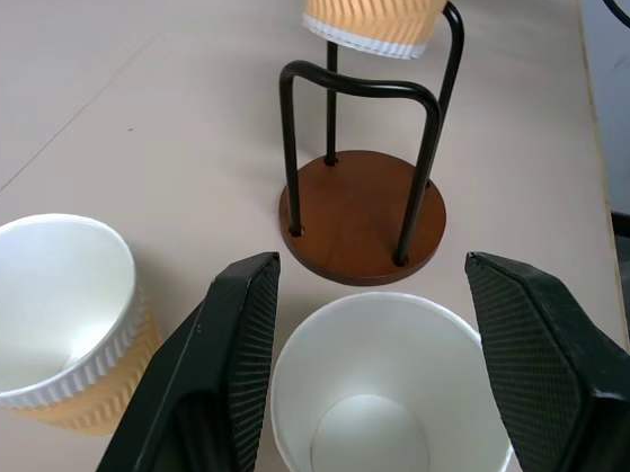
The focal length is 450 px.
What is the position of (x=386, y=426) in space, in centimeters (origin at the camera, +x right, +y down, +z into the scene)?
(3.4, 9.1, 21.1)

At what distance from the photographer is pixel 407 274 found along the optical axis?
25.4cm

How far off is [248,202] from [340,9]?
14.7 centimetres

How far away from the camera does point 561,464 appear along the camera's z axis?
64 millimetres

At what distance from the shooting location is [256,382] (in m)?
0.075

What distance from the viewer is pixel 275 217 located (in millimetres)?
284

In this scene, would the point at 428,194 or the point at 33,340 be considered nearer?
the point at 33,340

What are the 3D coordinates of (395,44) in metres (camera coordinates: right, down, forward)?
(0.033, -0.078, 0.179)

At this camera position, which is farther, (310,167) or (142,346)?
(310,167)

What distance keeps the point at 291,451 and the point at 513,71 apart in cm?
36.1

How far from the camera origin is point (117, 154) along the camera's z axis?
1.060 ft

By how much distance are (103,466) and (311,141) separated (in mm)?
287

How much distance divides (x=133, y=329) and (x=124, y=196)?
0.160 meters

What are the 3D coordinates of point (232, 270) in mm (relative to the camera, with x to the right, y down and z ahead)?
(-16, 7, 85)

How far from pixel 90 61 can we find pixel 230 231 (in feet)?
0.789

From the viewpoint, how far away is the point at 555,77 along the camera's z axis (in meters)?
0.370

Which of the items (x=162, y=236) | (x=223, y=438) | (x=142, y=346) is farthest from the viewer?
(x=162, y=236)

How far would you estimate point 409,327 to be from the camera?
6.52 inches

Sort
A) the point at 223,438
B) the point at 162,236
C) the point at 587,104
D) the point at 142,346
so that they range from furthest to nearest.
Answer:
the point at 587,104, the point at 162,236, the point at 142,346, the point at 223,438

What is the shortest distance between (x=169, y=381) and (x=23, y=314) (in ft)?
0.547

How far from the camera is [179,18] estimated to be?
0.432 metres

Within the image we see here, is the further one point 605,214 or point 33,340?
point 605,214

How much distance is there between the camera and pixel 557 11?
0.431 metres
